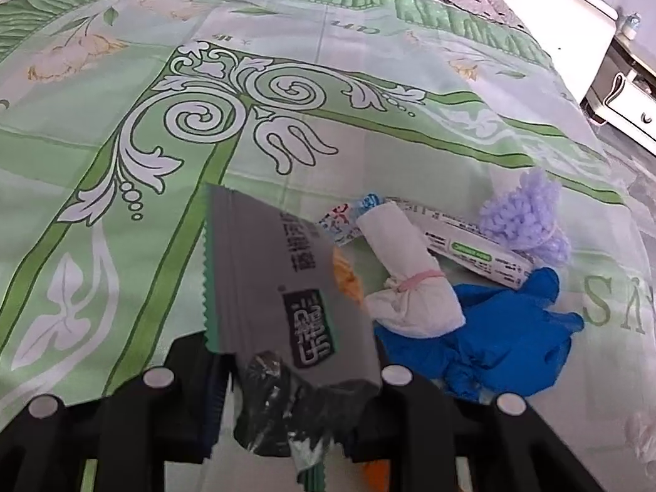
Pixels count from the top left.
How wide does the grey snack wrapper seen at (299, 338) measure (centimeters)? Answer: 3.6 cm
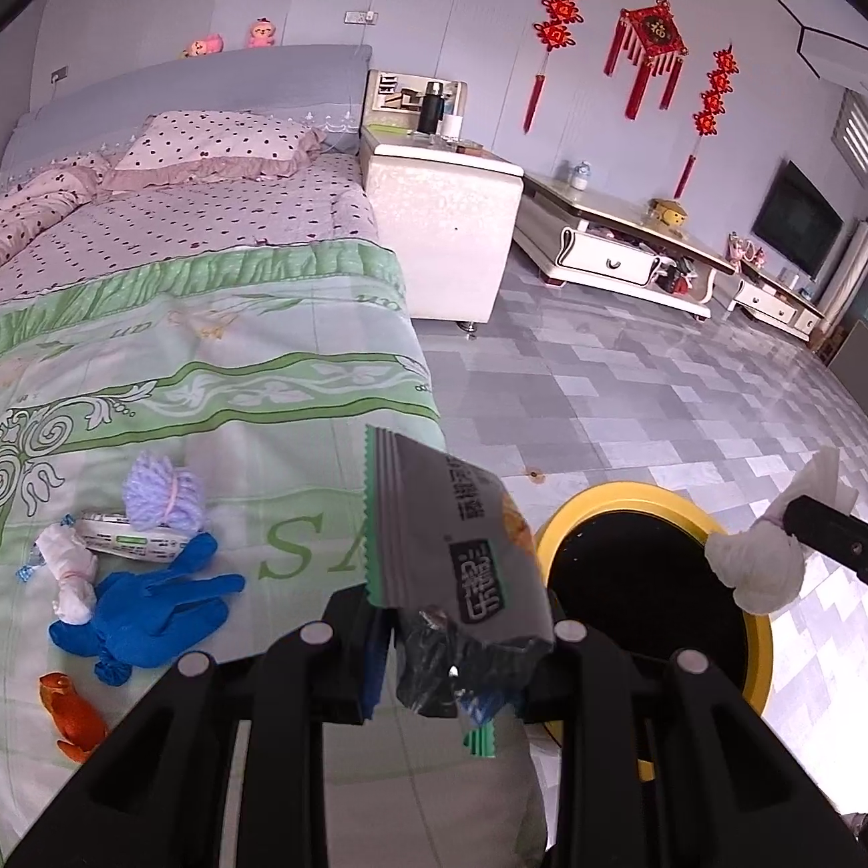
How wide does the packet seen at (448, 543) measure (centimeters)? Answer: 3.8 cm
